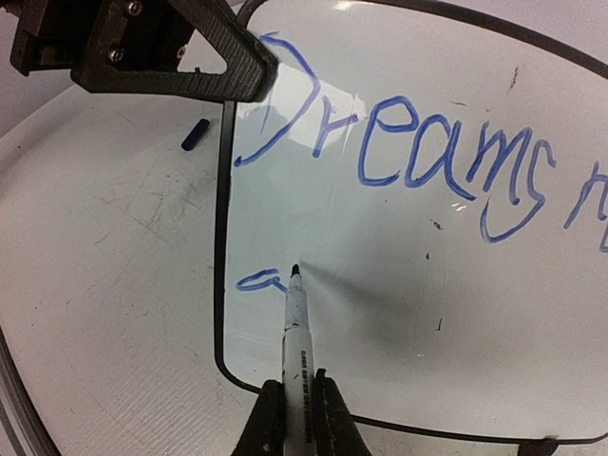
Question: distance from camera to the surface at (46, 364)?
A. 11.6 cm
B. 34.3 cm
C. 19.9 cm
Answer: C.

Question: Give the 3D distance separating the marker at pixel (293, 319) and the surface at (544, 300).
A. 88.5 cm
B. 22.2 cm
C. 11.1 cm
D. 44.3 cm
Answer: C.

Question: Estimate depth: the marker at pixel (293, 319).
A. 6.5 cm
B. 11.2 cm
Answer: B.

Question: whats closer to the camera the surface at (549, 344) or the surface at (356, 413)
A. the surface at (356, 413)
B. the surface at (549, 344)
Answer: B.

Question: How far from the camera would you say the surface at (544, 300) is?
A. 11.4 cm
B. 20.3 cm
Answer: A.

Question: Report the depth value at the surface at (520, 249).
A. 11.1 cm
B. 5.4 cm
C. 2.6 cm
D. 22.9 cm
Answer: A.

